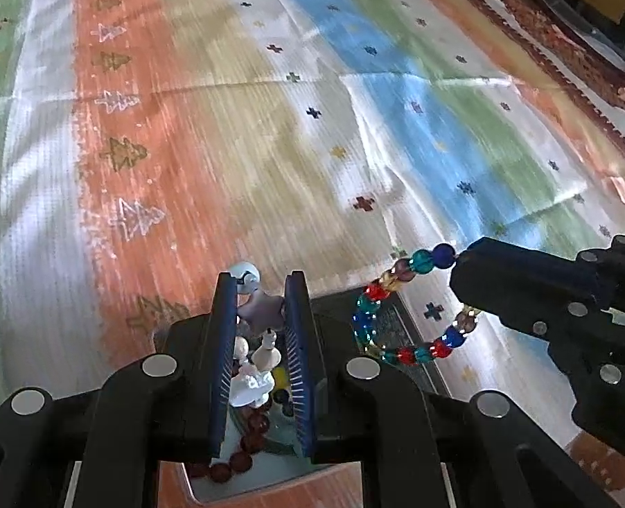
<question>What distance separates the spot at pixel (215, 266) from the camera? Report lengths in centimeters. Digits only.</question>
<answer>29.7</answer>
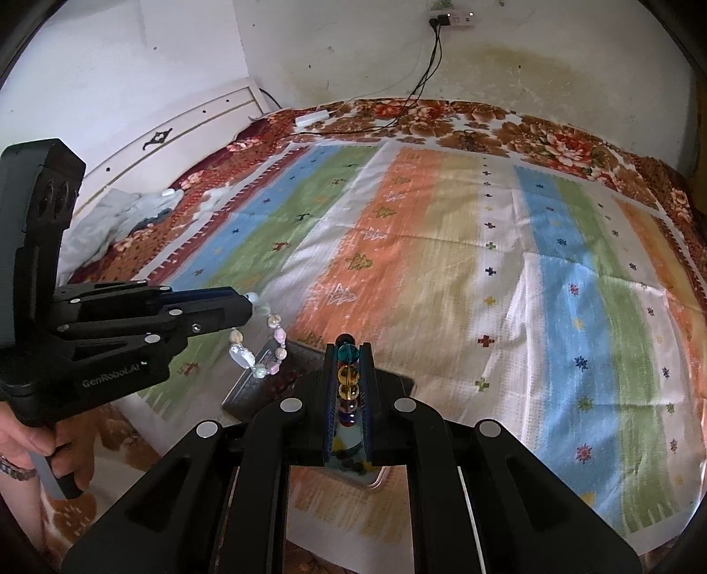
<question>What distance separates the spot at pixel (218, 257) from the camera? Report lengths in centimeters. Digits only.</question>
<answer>45.2</answer>
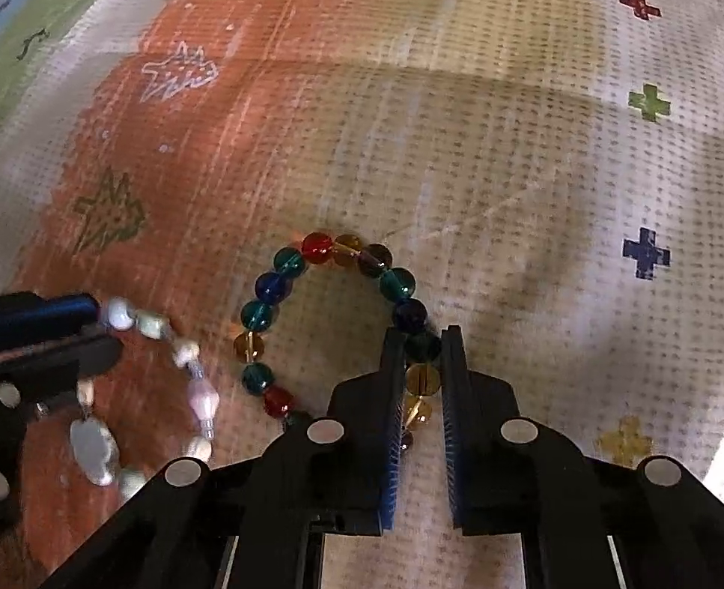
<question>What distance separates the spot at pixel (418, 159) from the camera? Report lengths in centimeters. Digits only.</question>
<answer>13.9</answer>
